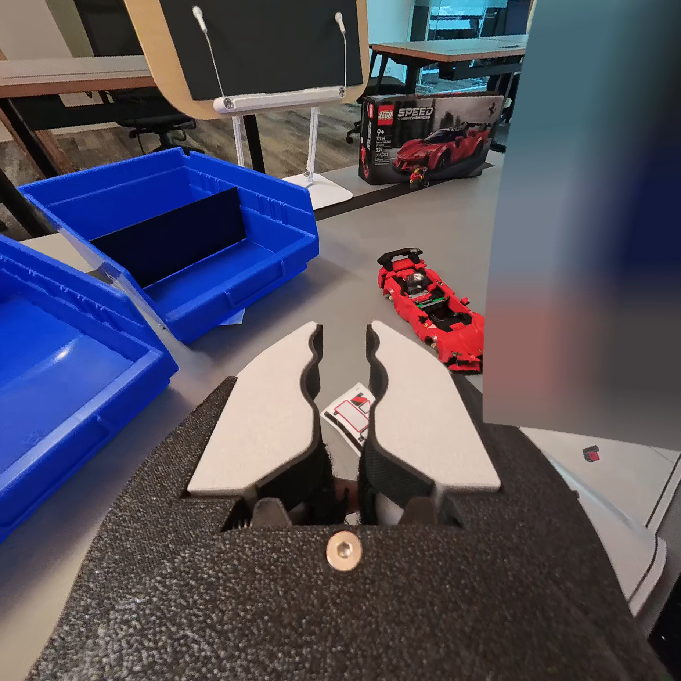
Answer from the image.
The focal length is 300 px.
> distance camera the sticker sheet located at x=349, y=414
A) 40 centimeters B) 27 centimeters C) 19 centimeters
B
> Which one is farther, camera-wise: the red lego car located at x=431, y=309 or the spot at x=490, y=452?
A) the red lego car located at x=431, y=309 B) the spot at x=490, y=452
A
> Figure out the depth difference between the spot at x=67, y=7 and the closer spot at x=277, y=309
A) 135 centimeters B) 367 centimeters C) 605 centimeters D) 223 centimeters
B
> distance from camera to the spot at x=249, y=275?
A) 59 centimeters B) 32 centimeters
B
